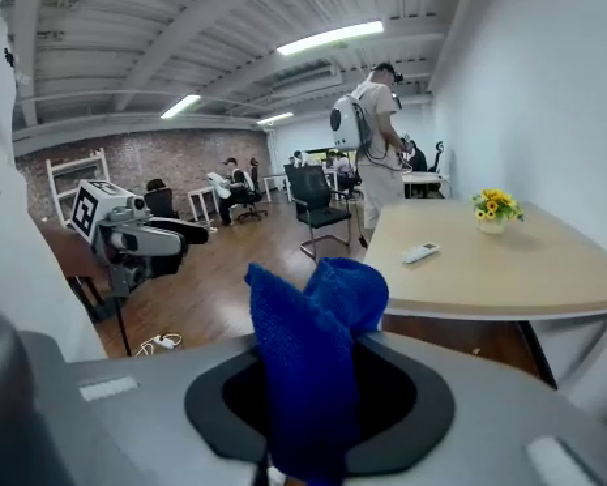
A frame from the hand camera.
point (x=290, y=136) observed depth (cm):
487.2
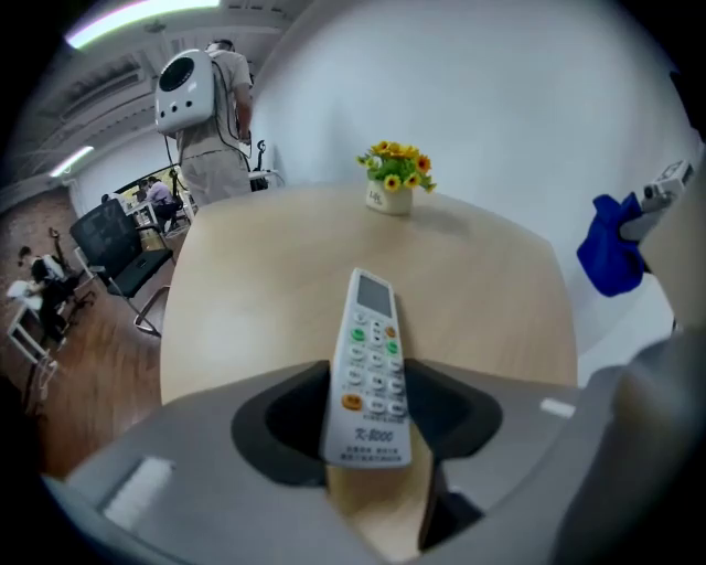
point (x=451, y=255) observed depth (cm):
25.0
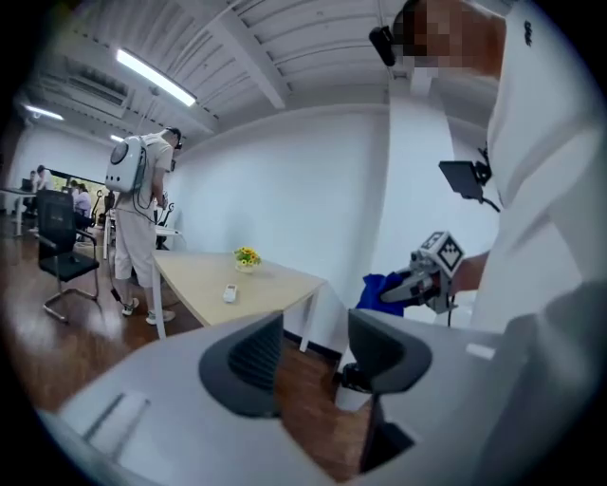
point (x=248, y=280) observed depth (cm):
75.5
